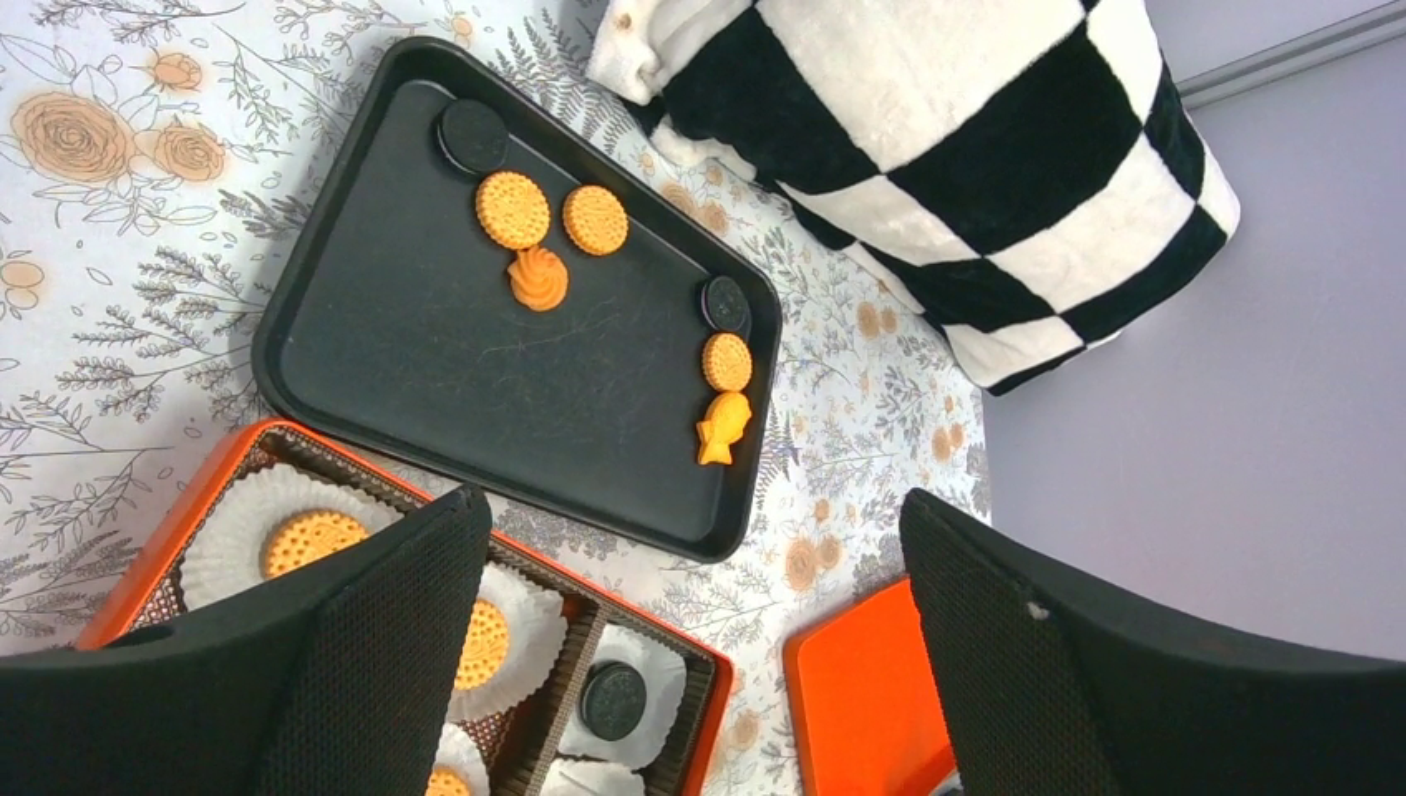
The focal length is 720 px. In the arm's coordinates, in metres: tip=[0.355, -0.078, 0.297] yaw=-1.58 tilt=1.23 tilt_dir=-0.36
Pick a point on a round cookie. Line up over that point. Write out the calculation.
Round cookie: pixel (314, 534)
Where the gripper would land: (312, 528)
Offset right in the picture ~ 0.001 m
Offset up in the picture ~ -0.003 m
Picture right, in the arm's axes = (cos(yaw), sin(yaw)) = (cos(-1.58), sin(-1.58)) = (-0.009, -1.000)
Picture up, in the arm's axes = (-sin(yaw), cos(yaw)) = (1.000, -0.009)
Move = offset right * picture right + offset up * picture up = 0.001 * (-0.009, -1.000) + (-0.003) * (1.000, -0.009) = (-0.003, -0.001) m
New position = tip + move = (0.355, -0.078) + (-0.003, -0.001) = (0.352, -0.079) m
Length of the move = sqrt((-0.003)**2 + (-0.001)**2) = 0.003 m
Lined up before the move (within 0.02 m)? 0.003 < 0.02, so yes
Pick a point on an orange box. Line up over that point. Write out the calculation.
Orange box: pixel (519, 733)
Where the gripper would land: (312, 528)
Offset right in the picture ~ 0.118 m
Offset up in the picture ~ -0.110 m
Picture right, in the arm's axes = (cos(yaw), sin(yaw)) = (cos(-1.58), sin(-1.58)) = (-0.009, -1.000)
Picture up, in the arm's axes = (-sin(yaw), cos(yaw)) = (1.000, -0.009)
Move = offset right * picture right + offset up * picture up = 0.118 * (-0.009, -1.000) + (-0.110) * (1.000, -0.009) = (-0.111, -0.117) m
New position = tip + move = (0.355, -0.078) + (-0.111, -0.117) = (0.244, -0.195) m
Length of the move = sqrt((-0.111)**2 + (-0.117)**2) = 0.161 m
Lined up before the move (within 0.02 m)? 0.161 >= 0.02, so no
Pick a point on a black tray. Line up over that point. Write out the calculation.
Black tray: pixel (544, 405)
Where the gripper would land: (312, 528)
Offset right in the picture ~ 0.132 m
Offset up in the picture ~ 0.082 m
Picture right, in the arm's axes = (cos(yaw), sin(yaw)) = (cos(-1.58), sin(-1.58)) = (-0.009, -1.000)
Picture up, in the arm's axes = (-sin(yaw), cos(yaw)) = (1.000, -0.009)
Move = offset right * picture right + offset up * picture up = 0.132 * (-0.009, -1.000) + 0.082 * (1.000, -0.009) = (0.081, -0.133) m
New position = tip + move = (0.355, -0.078) + (0.081, -0.133) = (0.436, -0.211) m
Length of the move = sqrt(0.081**2 + (-0.133)**2) = 0.156 m
Lined up before the move (within 0.02 m)? 0.156 >= 0.02, so no
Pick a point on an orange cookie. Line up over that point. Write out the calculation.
Orange cookie: pixel (509, 199)
Where the gripper would land: (312, 528)
Offset right in the picture ~ 0.089 m
Offset up in the picture ~ 0.205 m
Picture right, in the arm's axes = (cos(yaw), sin(yaw)) = (cos(-1.58), sin(-1.58)) = (-0.009, -1.000)
Picture up, in the arm's axes = (-sin(yaw), cos(yaw)) = (1.000, -0.009)
Move = offset right * picture right + offset up * picture up = 0.089 * (-0.009, -1.000) + 0.205 * (1.000, -0.009) = (0.204, -0.091) m
New position = tip + move = (0.355, -0.078) + (0.204, -0.091) = (0.559, -0.169) m
Length of the move = sqrt(0.204**2 + (-0.091)**2) = 0.223 m
Lined up before the move (within 0.02 m)? 0.223 >= 0.02, so no
